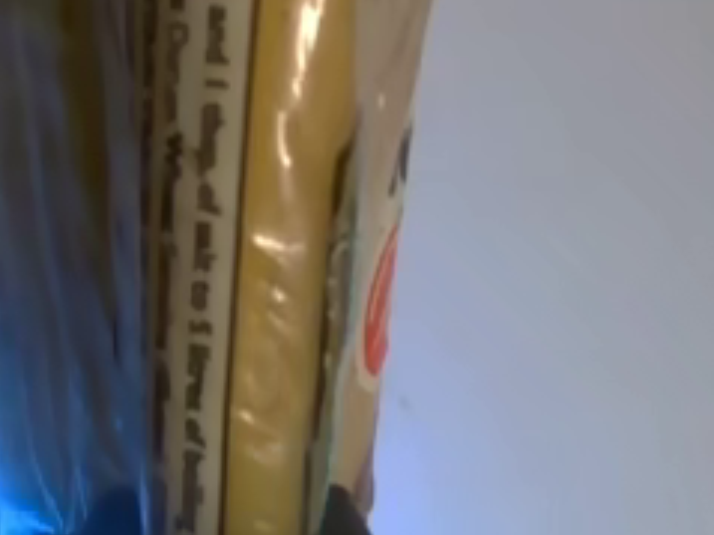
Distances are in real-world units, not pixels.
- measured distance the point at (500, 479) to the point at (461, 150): 3.4 in.
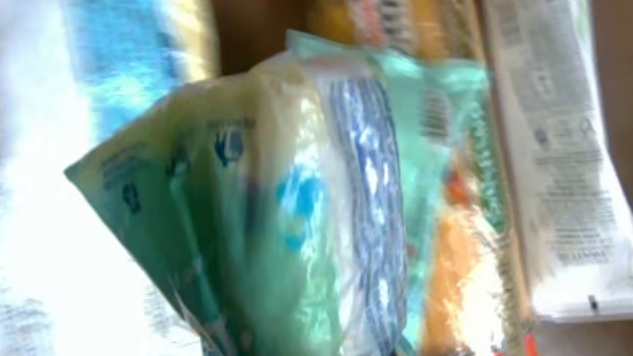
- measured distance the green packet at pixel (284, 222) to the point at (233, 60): 7.8 in.
